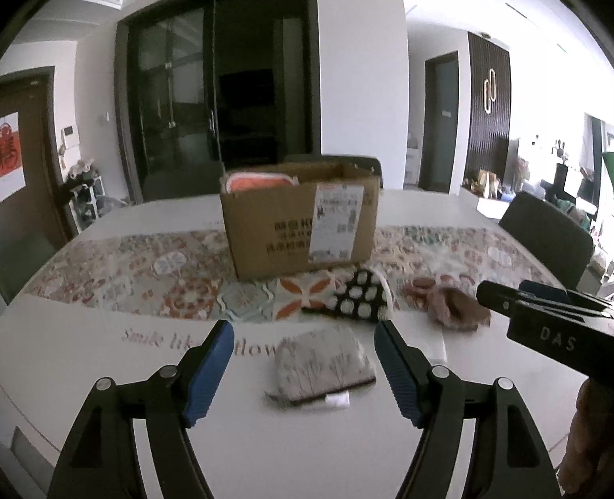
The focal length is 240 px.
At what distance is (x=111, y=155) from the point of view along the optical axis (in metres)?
1.425

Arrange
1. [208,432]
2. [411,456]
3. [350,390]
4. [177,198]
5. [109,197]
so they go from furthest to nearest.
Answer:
[109,197], [177,198], [350,390], [208,432], [411,456]

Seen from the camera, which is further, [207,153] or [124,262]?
[207,153]

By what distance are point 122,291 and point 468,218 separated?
2.972 ft

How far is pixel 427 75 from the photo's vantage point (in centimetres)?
263.0

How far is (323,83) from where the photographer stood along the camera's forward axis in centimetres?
128.9

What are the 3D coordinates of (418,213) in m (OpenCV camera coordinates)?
(0.316, -0.106, 0.638)

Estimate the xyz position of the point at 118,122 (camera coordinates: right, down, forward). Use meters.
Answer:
(-1.481, -1.036, 1.302)

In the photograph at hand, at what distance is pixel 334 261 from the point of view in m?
0.407

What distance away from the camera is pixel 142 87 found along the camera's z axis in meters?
1.274

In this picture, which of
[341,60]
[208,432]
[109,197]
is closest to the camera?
[208,432]

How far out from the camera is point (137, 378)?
0.218 meters

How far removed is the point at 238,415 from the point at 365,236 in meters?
0.321

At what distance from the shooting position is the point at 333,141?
4.894ft

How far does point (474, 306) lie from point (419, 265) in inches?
6.63

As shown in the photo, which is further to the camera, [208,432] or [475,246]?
[475,246]

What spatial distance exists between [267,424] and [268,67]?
1906 mm

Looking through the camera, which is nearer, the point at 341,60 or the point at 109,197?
the point at 341,60

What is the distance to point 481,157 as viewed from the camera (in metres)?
2.166

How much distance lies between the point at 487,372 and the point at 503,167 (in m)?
3.216

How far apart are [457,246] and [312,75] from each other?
1380 millimetres

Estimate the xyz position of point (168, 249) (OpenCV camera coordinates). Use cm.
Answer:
(-31.6, -0.3, 49.1)

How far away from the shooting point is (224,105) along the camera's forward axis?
4.856ft
